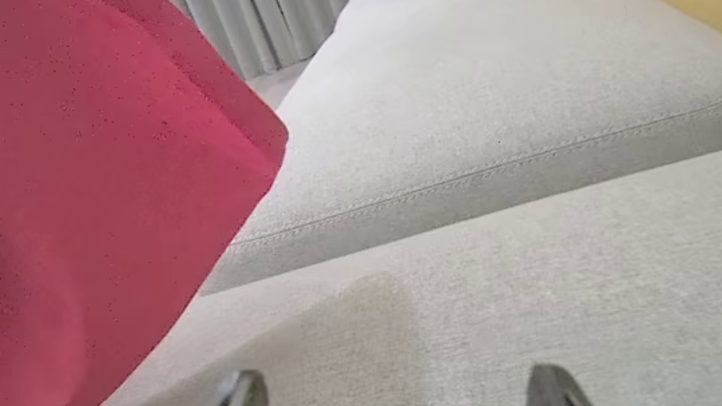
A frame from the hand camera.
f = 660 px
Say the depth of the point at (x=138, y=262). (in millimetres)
285

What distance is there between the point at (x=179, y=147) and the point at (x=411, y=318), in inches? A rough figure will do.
5

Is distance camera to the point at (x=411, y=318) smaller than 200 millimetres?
No

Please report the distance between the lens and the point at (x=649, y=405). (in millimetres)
188

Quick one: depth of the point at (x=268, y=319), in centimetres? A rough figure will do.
33

